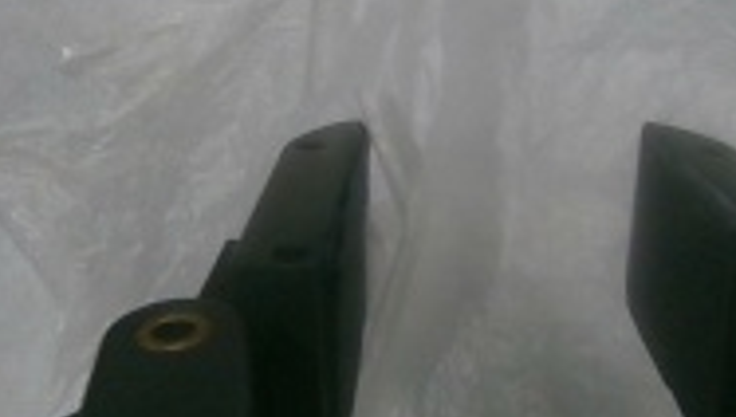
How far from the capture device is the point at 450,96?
0.450ft

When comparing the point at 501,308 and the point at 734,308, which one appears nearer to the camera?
the point at 734,308

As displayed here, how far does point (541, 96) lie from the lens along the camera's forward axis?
0.439ft

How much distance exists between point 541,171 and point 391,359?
1.42 inches

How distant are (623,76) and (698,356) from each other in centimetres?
6.3

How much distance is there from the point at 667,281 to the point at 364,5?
0.271 ft

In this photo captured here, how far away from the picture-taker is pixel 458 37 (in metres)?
0.14

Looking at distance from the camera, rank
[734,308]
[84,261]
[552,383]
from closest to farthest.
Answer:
1. [734,308]
2. [552,383]
3. [84,261]

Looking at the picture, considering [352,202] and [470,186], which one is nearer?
[352,202]

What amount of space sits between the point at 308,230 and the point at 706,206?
0.04 metres

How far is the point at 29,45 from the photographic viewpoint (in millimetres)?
157

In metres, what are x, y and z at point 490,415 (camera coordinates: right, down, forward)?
(0.016, 0.027, 0.112)

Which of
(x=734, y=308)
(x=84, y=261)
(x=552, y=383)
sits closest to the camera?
(x=734, y=308)

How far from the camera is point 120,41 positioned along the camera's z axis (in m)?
0.15

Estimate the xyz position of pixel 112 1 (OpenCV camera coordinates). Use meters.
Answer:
(-0.047, -0.038, 0.160)

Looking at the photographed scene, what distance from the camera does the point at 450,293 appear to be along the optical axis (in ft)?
0.40

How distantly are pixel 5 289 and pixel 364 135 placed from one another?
6.6 centimetres

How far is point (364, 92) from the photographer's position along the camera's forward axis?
14.1cm

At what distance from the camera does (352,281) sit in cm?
8.8

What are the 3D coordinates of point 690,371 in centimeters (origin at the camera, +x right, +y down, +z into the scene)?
(3.1, 1.6, 8.2)

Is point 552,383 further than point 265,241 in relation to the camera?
Yes

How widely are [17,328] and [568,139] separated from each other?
8.6 centimetres

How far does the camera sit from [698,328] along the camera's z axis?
0.08m
